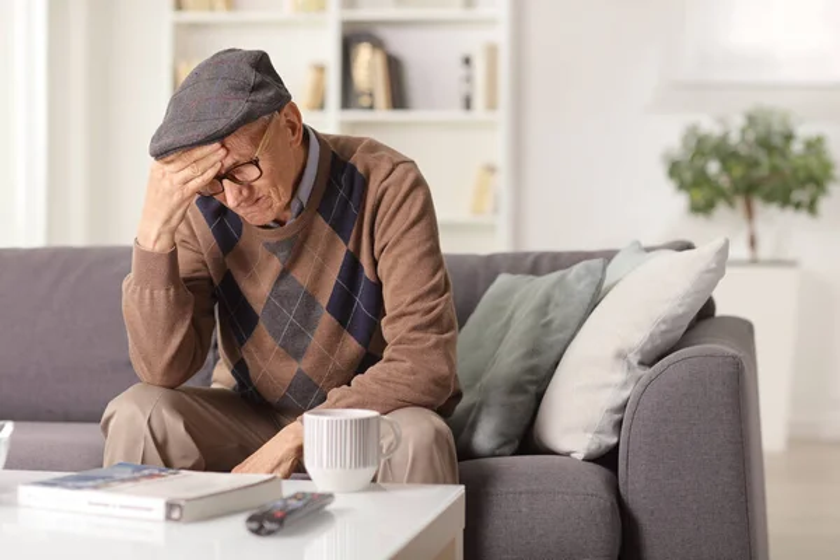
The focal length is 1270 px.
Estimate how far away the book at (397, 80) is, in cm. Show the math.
Opposite edges: (395, 55), (400, 109)
Physical size ≈ 22.4 cm
Apparent size = √((400 - 395)² + (109 - 55)²) = 54 px
Distance = focal length · physical size / apparent size = 1270 · 22.4 / 54 = 526.8 cm
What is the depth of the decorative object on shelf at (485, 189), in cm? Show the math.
Opposite edges: (486, 163), (481, 215)
Physical size ≈ 21.5 cm
Apparent size = √((486 - 481)² + (215 - 163)²) = 52 px
Distance = focal length · physical size / apparent size = 1270 · 21.5 / 52 = 525.1 cm
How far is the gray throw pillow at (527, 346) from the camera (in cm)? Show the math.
Opposite edges: (577, 263), (471, 458)
Physical size ≈ 40.4 cm
Apparent size = √((577 - 471)² + (458 - 263)²) = 222 px
Distance = focal length · physical size / apparent size = 1270 · 40.4 / 222 = 231.1 cm
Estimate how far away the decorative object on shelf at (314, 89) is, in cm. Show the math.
Opposite edges: (318, 63), (313, 110)
Physical size ≈ 19.9 cm
Apparent size = √((318 - 313)² + (110 - 63)²) = 47 px
Distance = focal length · physical size / apparent size = 1270 · 19.9 / 47 = 537.7 cm
